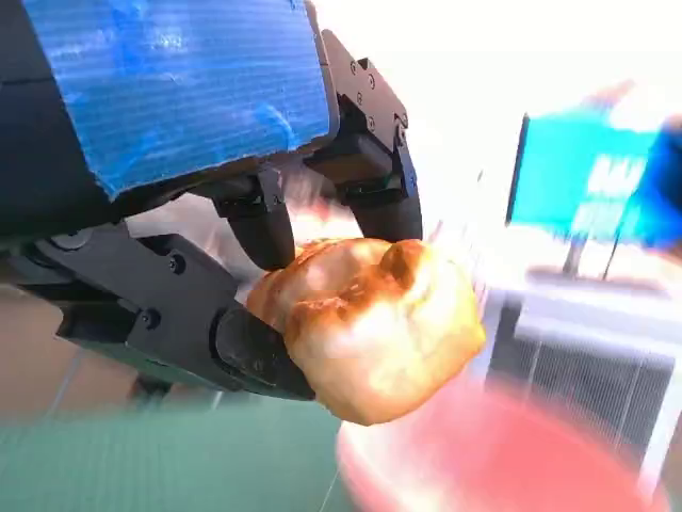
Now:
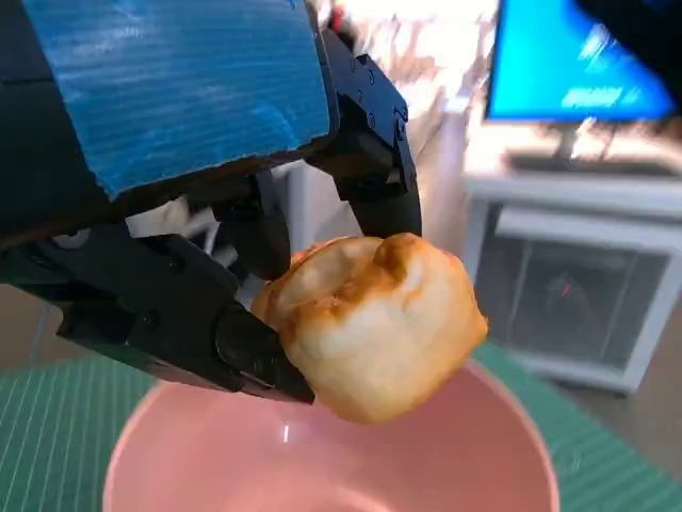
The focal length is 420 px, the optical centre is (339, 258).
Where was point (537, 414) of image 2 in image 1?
hidden
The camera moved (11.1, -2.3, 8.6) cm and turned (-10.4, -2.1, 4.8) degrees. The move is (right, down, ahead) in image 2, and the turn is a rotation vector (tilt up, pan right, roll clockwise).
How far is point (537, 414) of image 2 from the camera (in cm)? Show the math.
Match in image 1: hidden, so can't triangulate
Depth by eye ≈ 34.8 cm
